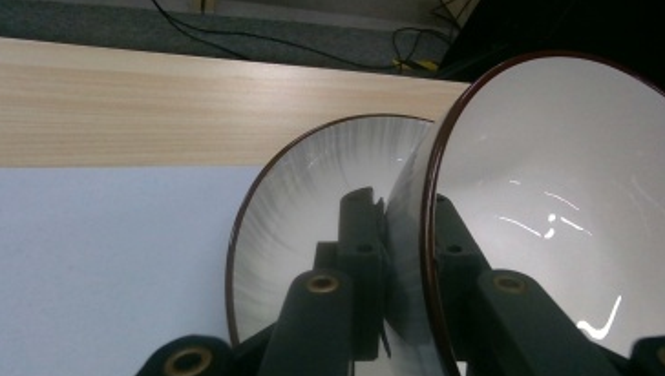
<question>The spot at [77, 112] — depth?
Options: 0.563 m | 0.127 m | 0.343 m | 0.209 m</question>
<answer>0.209 m</answer>
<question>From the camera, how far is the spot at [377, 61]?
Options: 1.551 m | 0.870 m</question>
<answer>1.551 m</answer>
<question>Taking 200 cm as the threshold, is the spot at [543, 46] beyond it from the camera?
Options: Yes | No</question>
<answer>No</answer>
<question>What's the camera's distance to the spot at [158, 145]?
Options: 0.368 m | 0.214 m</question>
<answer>0.214 m</answer>
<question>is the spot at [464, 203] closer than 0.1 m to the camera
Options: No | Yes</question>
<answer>No</answer>
